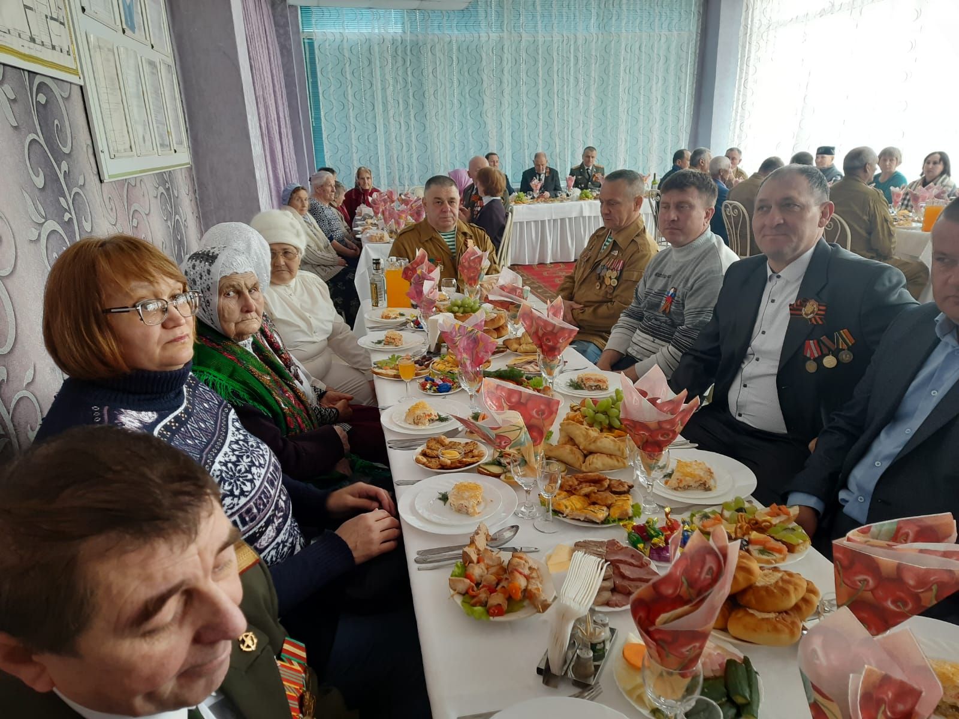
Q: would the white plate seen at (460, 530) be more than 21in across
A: Nope.
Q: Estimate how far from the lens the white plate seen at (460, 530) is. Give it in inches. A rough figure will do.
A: 49in.
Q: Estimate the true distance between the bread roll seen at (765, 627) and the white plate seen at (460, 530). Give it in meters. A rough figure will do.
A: 0.53m.
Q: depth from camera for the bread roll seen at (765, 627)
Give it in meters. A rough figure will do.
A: 0.95m.
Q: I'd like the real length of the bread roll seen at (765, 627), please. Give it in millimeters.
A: 104mm.
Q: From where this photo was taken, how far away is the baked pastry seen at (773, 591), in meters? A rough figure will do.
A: 0.97m.
